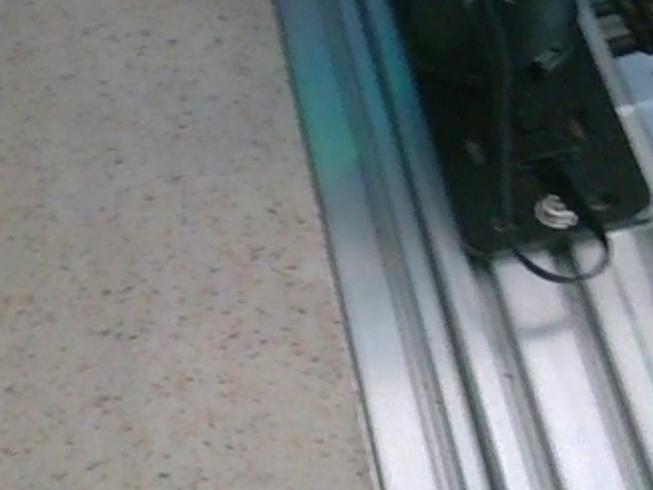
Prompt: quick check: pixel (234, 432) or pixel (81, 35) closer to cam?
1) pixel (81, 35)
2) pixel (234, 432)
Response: 2) pixel (234, 432)

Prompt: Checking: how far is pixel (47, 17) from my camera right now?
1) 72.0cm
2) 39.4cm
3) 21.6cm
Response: 2) 39.4cm

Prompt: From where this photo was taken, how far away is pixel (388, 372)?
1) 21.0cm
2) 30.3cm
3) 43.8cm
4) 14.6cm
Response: 2) 30.3cm

